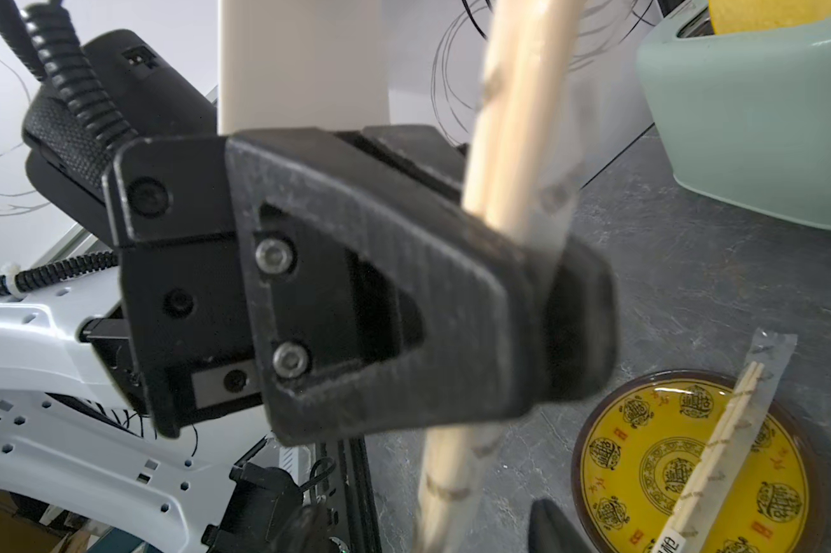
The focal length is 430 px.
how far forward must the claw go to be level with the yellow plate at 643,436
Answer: 7.3 in.
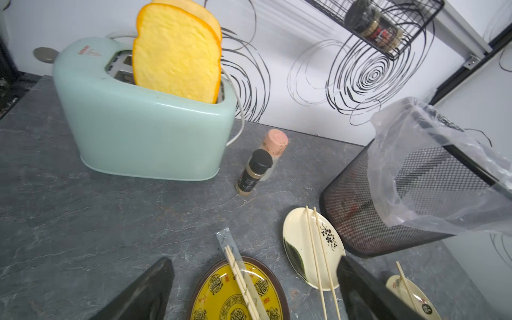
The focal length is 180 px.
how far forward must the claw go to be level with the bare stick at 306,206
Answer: 10.4 in.
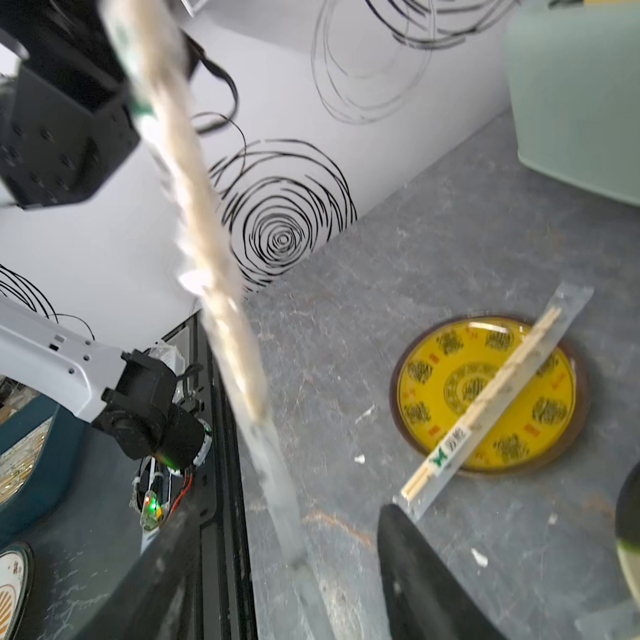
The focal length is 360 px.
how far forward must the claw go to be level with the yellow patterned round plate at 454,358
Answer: 9.2 in.
